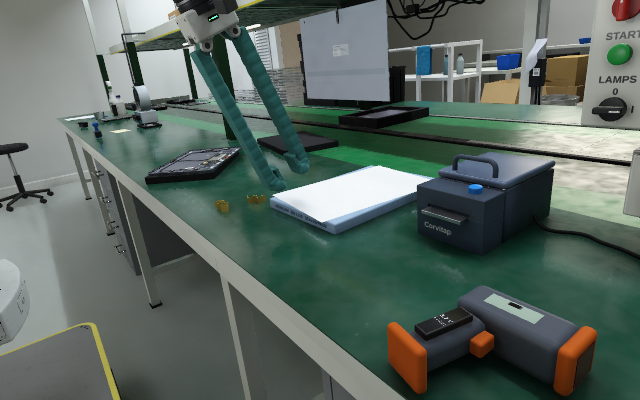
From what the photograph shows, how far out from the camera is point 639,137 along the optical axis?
1.096 metres

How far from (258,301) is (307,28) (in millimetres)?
1083

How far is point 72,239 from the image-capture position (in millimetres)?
2829

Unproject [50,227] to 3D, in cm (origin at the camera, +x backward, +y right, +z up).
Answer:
(-311.0, -211.1, -21.5)

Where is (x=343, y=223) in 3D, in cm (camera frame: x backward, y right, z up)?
(-68.4, 4.1, -4.1)

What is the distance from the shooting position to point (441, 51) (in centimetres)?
518.9

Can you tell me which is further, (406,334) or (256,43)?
(256,43)

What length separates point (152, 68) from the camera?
15.326 ft

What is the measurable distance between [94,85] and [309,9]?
3438mm

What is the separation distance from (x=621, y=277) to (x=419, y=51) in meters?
2.982

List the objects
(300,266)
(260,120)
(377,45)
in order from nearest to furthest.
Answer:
(300,266) → (377,45) → (260,120)

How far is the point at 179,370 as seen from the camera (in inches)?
58.56

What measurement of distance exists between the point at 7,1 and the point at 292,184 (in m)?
4.460

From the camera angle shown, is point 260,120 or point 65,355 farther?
point 260,120

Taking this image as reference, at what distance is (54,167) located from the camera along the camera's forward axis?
4.313 metres

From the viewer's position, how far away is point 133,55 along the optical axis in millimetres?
2633

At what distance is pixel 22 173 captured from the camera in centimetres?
415.9

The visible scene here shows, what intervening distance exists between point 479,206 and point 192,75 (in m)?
4.095

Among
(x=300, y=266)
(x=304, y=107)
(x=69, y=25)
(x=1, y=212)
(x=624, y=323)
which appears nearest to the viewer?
(x=624, y=323)

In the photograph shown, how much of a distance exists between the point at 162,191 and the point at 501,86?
278.6 cm

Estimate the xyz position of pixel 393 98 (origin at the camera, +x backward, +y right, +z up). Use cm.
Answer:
(-227.7, 42.2, 58.2)

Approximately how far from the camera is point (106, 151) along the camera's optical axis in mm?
1688

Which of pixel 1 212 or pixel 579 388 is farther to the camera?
pixel 1 212
